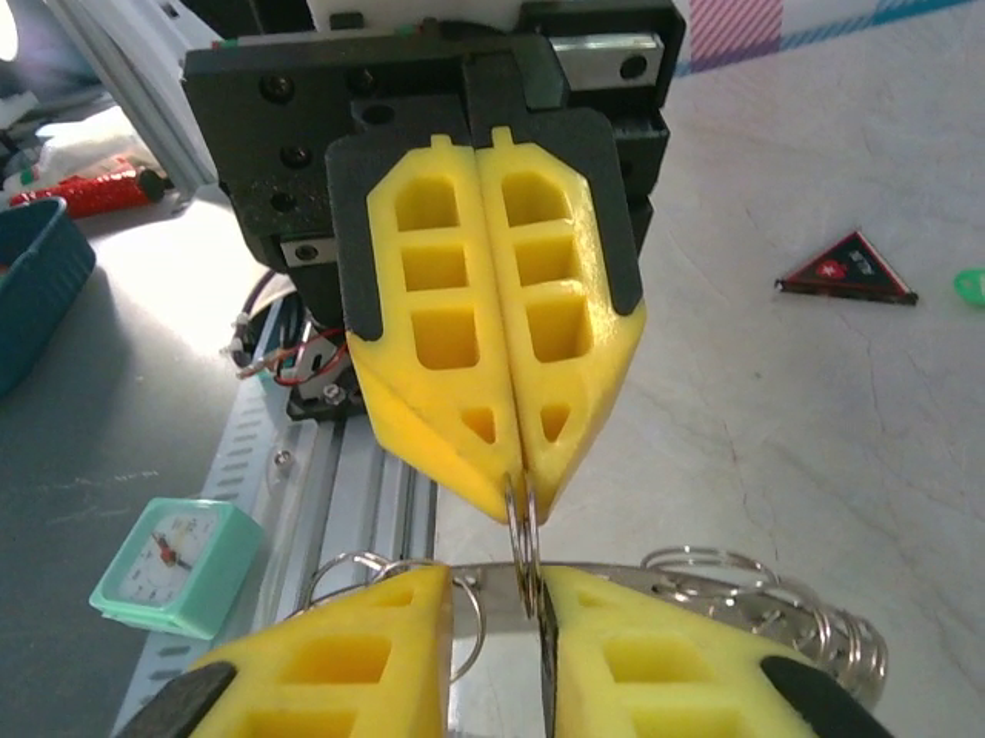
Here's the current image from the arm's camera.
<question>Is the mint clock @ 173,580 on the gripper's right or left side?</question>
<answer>left</answer>
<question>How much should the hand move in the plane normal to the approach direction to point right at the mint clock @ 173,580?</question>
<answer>left by 6.0 in and down by 5.8 in</answer>
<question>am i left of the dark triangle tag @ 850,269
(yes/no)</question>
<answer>yes</answer>
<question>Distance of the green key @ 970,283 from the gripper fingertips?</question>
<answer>13.4 in</answer>
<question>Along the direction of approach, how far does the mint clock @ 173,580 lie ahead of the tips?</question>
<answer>5.8 in</answer>
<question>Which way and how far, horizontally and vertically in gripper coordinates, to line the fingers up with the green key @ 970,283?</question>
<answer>right by 9.8 in and down by 0.9 in</answer>
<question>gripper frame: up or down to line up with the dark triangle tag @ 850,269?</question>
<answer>down</answer>
